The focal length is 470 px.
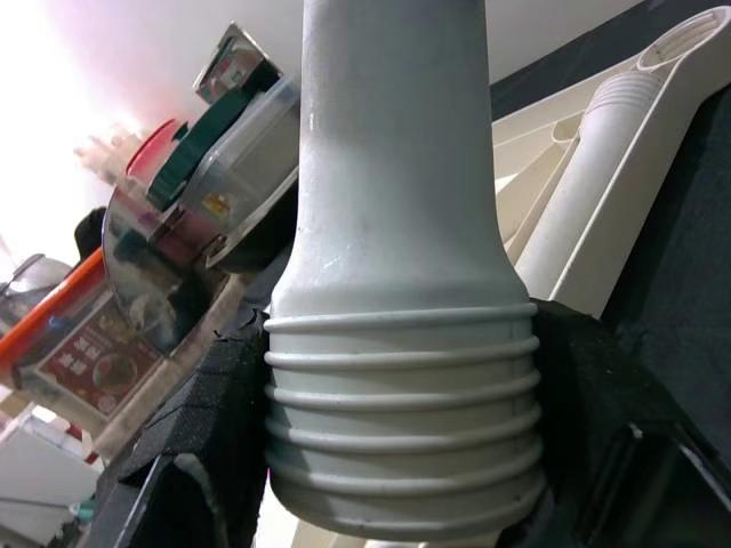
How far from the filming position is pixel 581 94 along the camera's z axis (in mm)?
387

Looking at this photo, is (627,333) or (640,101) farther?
(640,101)

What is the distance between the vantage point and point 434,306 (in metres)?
0.071

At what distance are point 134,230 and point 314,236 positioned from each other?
1.217 metres

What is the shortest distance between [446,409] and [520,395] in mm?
14

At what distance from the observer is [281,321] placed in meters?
0.077

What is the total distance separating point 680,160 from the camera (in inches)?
11.19

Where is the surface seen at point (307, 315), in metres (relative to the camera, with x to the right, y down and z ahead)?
(-0.010, 0.007, 0.075)

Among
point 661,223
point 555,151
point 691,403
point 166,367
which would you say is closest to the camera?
point 691,403

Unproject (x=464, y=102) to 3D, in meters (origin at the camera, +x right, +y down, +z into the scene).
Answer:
(0.017, -0.031, 0.083)

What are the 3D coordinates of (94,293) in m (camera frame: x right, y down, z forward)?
(-0.627, 0.044, 1.055)

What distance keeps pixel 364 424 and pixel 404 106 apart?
5.2cm

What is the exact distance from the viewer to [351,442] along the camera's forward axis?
0.220 ft

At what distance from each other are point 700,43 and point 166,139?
1.229 metres

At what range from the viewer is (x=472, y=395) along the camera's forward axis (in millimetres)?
67

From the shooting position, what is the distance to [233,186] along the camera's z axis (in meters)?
0.902

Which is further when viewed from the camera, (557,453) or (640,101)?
(640,101)

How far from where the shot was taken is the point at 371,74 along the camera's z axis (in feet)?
0.262

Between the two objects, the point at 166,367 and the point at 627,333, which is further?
the point at 166,367

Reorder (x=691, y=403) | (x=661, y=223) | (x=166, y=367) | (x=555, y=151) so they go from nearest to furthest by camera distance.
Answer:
(x=691, y=403) < (x=661, y=223) < (x=555, y=151) < (x=166, y=367)

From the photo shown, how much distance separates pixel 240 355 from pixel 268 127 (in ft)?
2.974

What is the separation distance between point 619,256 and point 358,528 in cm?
23.6

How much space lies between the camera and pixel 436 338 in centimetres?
6.9
